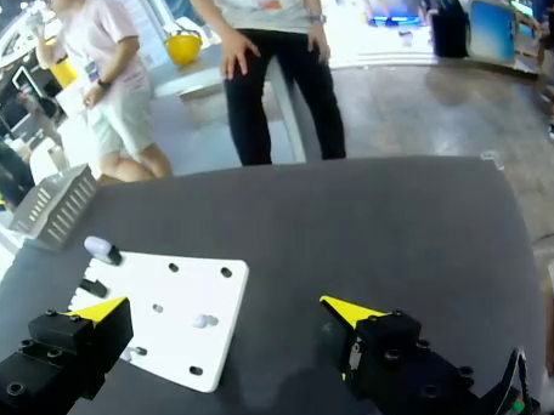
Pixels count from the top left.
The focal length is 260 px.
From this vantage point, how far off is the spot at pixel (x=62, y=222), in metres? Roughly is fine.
0.43
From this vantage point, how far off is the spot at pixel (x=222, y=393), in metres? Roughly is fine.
0.20
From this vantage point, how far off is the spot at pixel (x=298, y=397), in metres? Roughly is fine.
0.19
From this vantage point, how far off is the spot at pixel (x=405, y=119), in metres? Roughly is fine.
1.52
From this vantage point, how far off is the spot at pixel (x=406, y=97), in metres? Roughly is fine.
1.70
